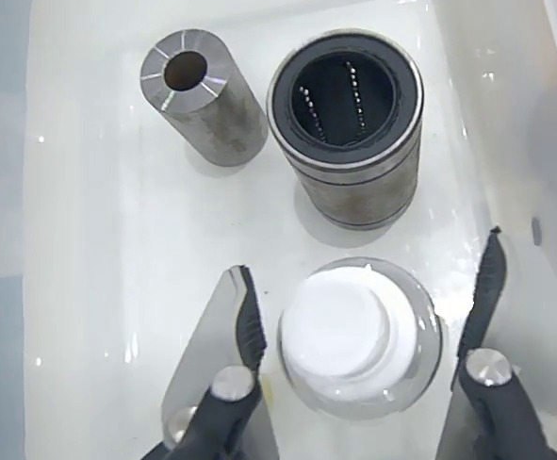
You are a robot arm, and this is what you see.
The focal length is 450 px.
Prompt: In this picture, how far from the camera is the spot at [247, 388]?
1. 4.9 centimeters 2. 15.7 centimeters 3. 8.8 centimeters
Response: 3

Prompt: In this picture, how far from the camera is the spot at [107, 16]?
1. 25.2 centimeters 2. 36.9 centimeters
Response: 1

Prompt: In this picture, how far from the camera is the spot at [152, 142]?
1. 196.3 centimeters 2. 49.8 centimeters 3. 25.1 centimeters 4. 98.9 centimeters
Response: 3

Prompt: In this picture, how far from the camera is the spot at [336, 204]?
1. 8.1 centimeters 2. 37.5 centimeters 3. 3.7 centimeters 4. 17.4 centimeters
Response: 4

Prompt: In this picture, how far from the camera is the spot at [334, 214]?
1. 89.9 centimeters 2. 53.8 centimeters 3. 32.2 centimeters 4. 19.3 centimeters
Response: 4

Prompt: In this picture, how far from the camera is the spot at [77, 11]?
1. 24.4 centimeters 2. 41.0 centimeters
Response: 1

